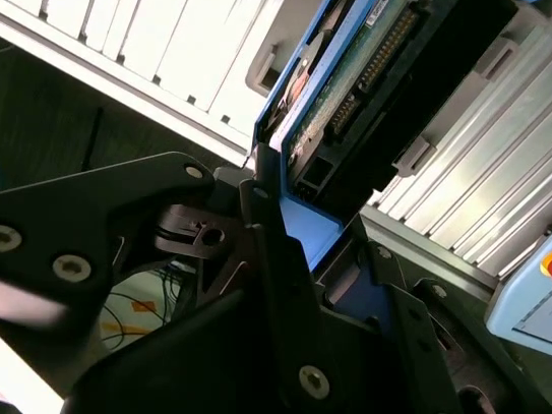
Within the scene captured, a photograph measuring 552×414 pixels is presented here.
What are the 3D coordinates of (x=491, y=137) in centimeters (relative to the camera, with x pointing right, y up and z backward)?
(22.8, 7.3, -43.0)

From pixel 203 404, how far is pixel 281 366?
0.045 feet

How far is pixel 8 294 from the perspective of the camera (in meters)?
0.061

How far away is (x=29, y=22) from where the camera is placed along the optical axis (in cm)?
38.8

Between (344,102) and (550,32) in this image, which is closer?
(344,102)

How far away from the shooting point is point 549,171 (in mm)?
446

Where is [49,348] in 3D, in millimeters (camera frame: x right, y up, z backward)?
(-38, -23, -65)

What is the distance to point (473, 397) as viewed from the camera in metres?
0.100

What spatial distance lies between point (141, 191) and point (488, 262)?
0.518 metres

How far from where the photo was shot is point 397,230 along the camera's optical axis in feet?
1.610

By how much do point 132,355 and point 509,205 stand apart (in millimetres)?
502

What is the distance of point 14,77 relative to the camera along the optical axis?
1235mm

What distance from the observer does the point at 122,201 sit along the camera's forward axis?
87 millimetres

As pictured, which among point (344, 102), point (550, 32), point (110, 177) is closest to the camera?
point (110, 177)

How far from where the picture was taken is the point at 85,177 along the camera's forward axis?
8.9cm

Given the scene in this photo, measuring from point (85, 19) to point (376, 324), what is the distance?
16.24 inches

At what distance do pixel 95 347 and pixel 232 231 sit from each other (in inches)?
1.98

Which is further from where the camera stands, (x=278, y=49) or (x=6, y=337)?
(x=278, y=49)

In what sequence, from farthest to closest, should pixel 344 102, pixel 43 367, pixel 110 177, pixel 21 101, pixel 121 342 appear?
pixel 121 342 > pixel 21 101 > pixel 344 102 > pixel 110 177 > pixel 43 367

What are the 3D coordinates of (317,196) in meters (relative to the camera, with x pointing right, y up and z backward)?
(0.014, 0.003, -0.133)

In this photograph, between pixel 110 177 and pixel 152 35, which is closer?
pixel 110 177

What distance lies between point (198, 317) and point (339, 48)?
10.6 cm

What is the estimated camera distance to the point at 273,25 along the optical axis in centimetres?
37.7
